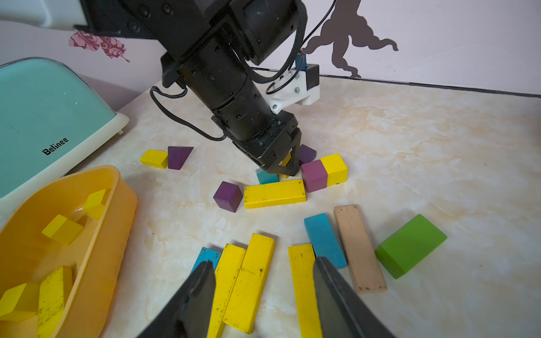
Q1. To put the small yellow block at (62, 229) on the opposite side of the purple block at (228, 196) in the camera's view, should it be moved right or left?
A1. right

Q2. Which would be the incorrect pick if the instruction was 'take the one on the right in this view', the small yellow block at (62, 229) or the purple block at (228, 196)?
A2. the small yellow block

